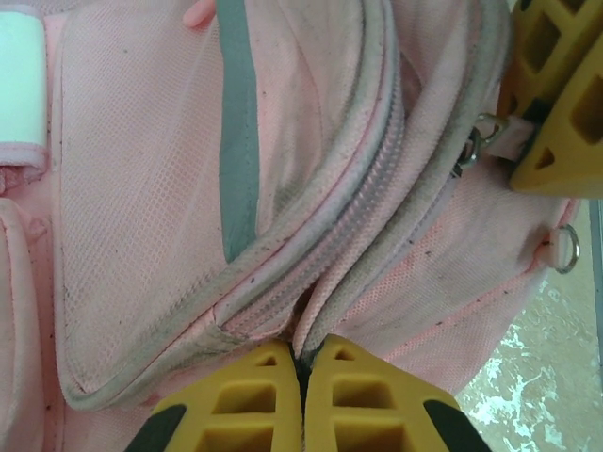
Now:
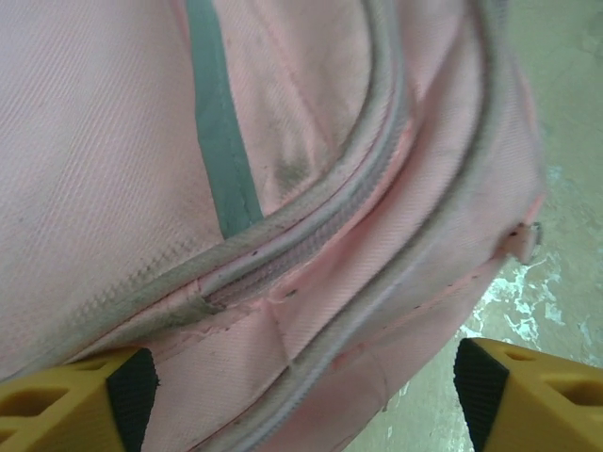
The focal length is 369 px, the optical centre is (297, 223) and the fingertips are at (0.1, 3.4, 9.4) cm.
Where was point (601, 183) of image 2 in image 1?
[587, 291]
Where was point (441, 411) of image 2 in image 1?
out of view
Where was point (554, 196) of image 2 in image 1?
[544, 305]
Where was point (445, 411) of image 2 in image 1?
out of view
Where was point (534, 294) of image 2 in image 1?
[532, 414]
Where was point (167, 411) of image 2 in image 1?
out of view
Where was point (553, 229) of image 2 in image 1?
[545, 340]
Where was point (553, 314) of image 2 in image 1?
[553, 437]
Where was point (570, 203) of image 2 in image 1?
[559, 313]
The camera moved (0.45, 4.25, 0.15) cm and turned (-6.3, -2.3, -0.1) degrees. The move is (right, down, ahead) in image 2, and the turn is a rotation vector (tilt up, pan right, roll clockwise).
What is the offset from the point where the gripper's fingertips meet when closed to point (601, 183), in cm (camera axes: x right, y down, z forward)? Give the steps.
Match in image 1: (587, 291)
Lens distortion: small
With the camera's turn undone = (587, 291) rotated by (6.3, 2.3, 0.1) degrees = (607, 252)
Disparity in y = 252 - 183 = 69 px
Pixels from centre = 252 - 223 = 29 px
Depth = (focal length * move down - pixels from centre * move ahead) / disparity = (369 * 4.25 - 29 * 0.15) / 69 = (1568.25 - 4.35) / 69 = 1563.9 / 69 = 22.7 cm
Right of the camera ≈ 19.0 cm
Down from the camera ≈ -2.5 cm
Offset = (right, down, depth) - fingertips = (19.0, -2.5, 22.7) - (0.1, 3.4, 9.4) = (18.9, -5.9, 13.3) cm
Is that point where the fingertips would close? no
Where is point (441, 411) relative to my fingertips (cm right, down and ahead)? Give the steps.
Match in image 1: out of view, so can't triangulate
Estimated depth ≈ 18.2 cm
Right of the camera ≈ 7.2 cm
Down from the camera ≈ 9.4 cm
Offset = (right, down, depth) - fingertips = (7.2, 9.4, 18.2) - (0.1, 3.4, 9.4) = (7.1, 6.0, 8.8) cm
Is that point where the fingertips would close? no
